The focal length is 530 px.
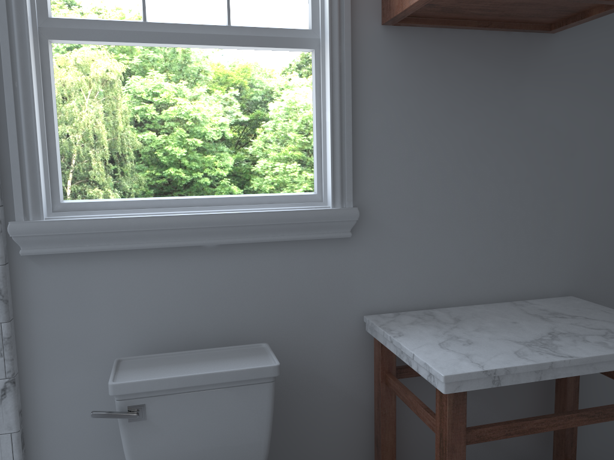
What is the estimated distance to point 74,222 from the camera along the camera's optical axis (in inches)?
58.7

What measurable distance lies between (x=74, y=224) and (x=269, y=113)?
12861mm

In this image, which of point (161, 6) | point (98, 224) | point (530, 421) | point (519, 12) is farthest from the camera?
point (161, 6)

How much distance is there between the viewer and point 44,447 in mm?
1583

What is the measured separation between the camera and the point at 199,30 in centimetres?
163

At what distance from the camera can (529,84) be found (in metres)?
1.86

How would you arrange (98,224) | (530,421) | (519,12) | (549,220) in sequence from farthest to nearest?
(549,220), (519,12), (98,224), (530,421)

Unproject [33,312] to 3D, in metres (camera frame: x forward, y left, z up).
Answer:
(1.53, 0.79, -0.24)

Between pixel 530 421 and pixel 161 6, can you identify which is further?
pixel 161 6

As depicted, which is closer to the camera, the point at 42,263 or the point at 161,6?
the point at 42,263

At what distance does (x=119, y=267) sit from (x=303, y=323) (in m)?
0.60

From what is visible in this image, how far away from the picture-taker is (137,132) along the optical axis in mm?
13380

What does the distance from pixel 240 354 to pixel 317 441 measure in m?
0.49

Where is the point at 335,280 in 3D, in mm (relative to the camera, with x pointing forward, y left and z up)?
(1758, -94, -167)

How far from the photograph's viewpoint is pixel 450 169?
1.82 meters

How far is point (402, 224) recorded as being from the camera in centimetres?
179

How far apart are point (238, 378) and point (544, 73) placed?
146 cm

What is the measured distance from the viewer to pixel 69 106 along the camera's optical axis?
1293 cm

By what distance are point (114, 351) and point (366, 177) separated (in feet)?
3.12

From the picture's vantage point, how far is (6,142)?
147 centimetres

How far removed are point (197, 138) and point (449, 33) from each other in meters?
12.5

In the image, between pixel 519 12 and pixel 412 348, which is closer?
pixel 412 348

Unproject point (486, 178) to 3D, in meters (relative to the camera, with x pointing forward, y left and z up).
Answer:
(1.86, -0.63, 0.18)
